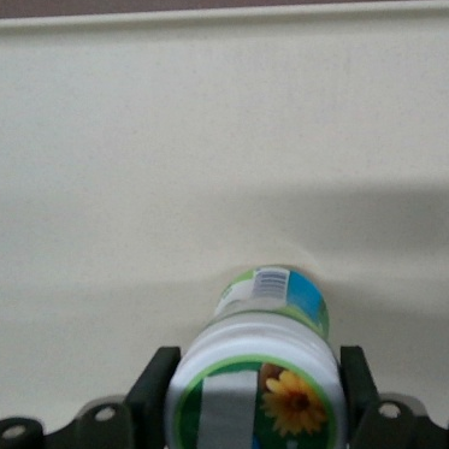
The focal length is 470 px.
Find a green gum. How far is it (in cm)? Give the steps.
Location: (257, 390)
Opposite edges: (171, 379), (340, 379)
Apparent size = 340 - 171 = 169 px
True size ≈ 4.7 cm
Distance = focal length × true size / apparent size = 470 × 4.7 / 169 = 13.1 cm
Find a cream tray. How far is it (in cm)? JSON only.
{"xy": [261, 119], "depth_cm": 20.6}
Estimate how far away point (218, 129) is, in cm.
20.8
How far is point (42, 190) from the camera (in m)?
0.217
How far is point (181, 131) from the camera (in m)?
0.209
